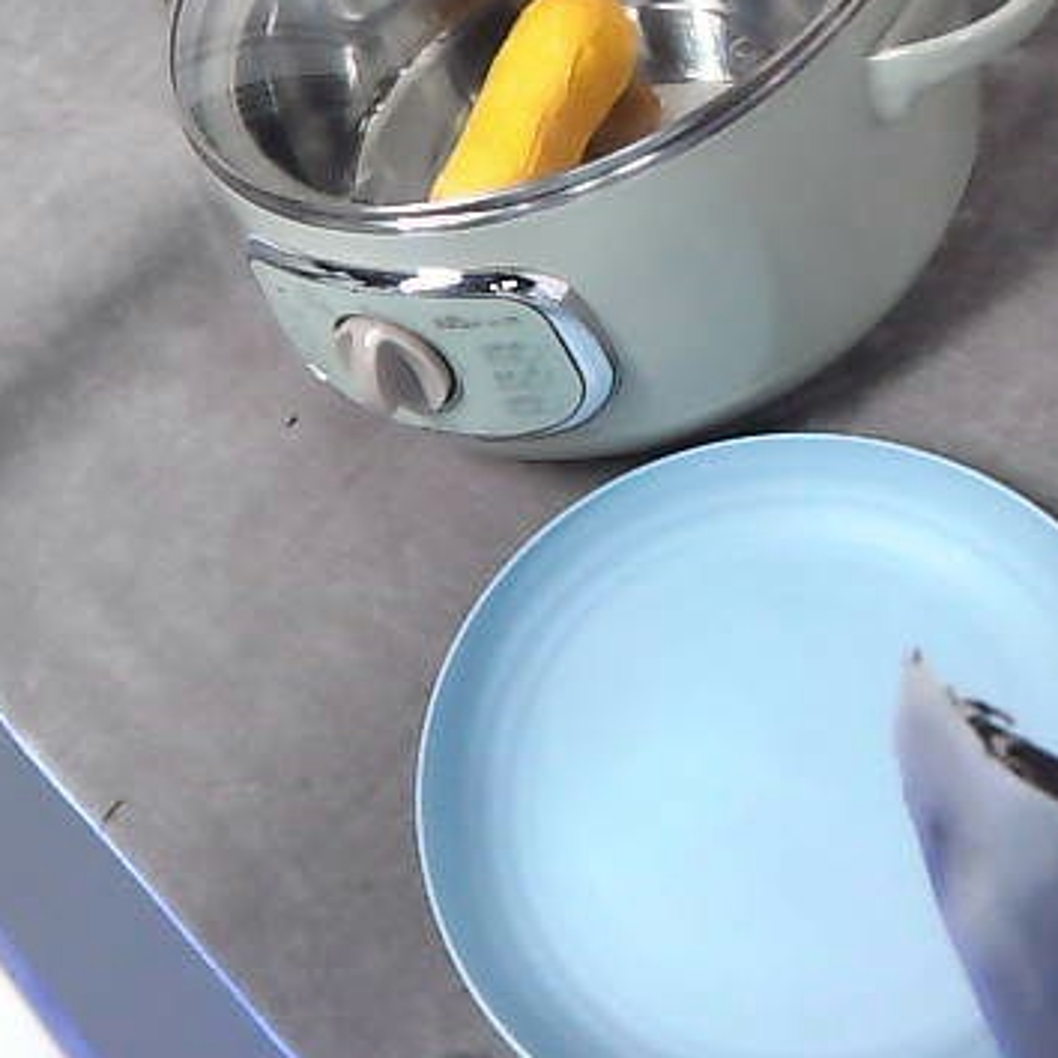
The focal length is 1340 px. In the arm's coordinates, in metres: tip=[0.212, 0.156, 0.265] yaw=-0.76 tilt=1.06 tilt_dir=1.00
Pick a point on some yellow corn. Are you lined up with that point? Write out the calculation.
Yellow corn: at (563, 64)
Spot straight below the gripper: below the picture
Error right in the picture ~ -0.012 m
Error up in the picture ~ 0.318 m
Picture right, in the arm's axes = (cos(yaw), sin(yaw)) = (cos(-0.76), sin(-0.76)) = (0.725, -0.689)
Picture up, in the arm's axes = (-sin(yaw), cos(yaw)) = (0.689, 0.725)
Move = error right * picture right + error up * picture up = -0.012 * (0.725, -0.689) + 0.318 * (0.689, 0.725) = (0.210, 0.239) m
Goal = tip + move = (0.212, 0.156) + (0.210, 0.239) = (0.422, 0.395) m
Distance to move = sqrt(0.210**2 + 0.239**2) = 0.318 m
Lined up (within 0.02 m)? 0.318 >= 0.02, so no
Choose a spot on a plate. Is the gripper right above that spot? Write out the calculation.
Plate: at (676, 871)
Spot straight below the gripper: below the picture
Error right in the picture ~ -0.014 m
Error up in the picture ~ 0.077 m
Picture right, in the arm's axes = (cos(yaw), sin(yaw)) = (cos(-0.76), sin(-0.76)) = (0.725, -0.689)
Picture up, in the arm's axes = (-sin(yaw), cos(yaw)) = (0.689, 0.725)
Move = error right * picture right + error up * picture up = -0.014 * (0.725, -0.689) + 0.077 * (0.689, 0.725) = (0.043, 0.065) m
Goal = tip + move = (0.212, 0.156) + (0.043, 0.065) = (0.255, 0.221) m
Distance to move = sqrt(0.043**2 + 0.065**2) = 0.078 m
Lined up (within 0.02 m)? 0.078 >= 0.02, so no
